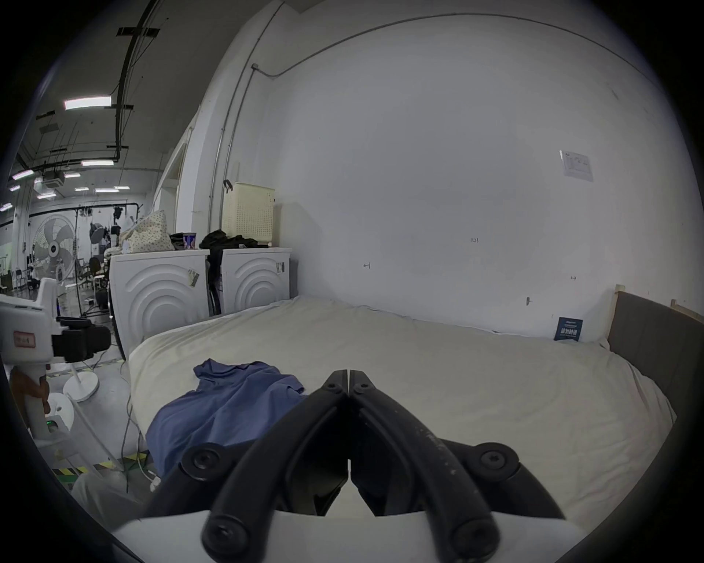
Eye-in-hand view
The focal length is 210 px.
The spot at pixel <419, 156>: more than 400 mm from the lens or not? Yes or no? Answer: Yes
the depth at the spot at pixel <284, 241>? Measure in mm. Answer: Roughly 1707 mm from the viewpoint.
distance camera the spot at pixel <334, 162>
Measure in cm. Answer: It's about 135.2 cm away.
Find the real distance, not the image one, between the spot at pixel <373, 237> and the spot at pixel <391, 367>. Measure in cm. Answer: Somewhere around 86.1 cm.
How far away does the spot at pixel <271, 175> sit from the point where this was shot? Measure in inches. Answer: That's 68.1 in.
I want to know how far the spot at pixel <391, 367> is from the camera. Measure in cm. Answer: Looks like 59.4 cm.
